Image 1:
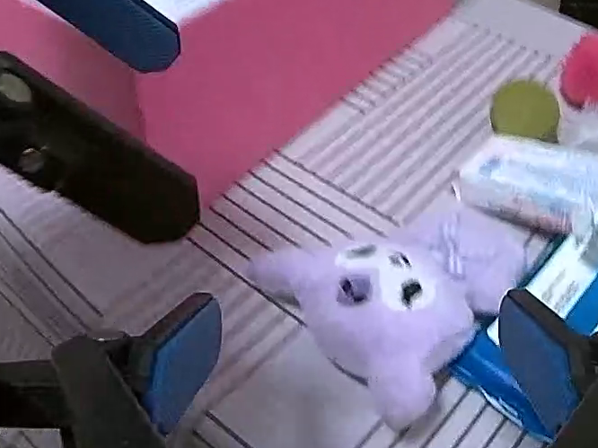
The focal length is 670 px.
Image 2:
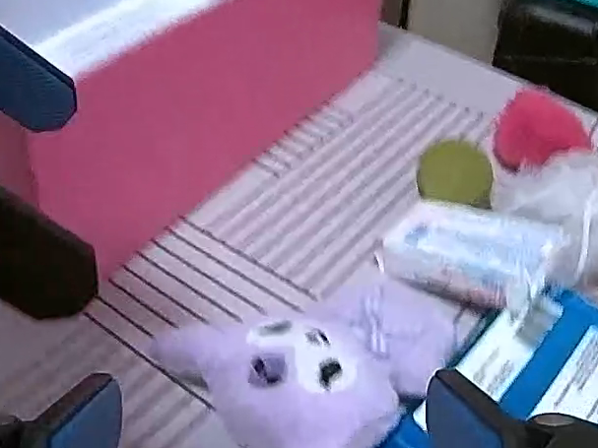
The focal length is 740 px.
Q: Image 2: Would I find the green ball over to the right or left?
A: right
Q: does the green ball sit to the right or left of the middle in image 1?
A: right
